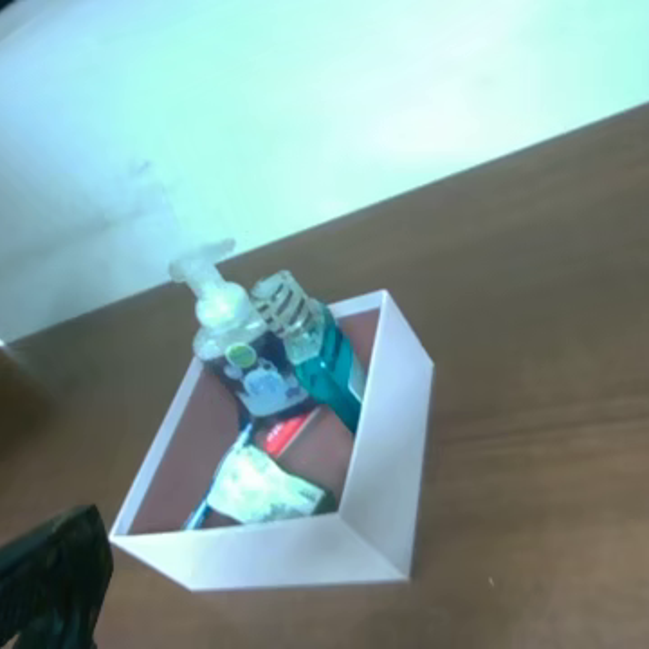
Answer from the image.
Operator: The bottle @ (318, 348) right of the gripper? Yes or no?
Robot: no
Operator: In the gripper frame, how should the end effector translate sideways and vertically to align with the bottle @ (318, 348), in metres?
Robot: left 0.046 m / down 0.099 m
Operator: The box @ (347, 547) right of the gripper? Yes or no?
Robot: no
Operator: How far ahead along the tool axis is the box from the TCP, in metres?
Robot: ~0.192 m
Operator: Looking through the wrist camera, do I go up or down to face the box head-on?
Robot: down
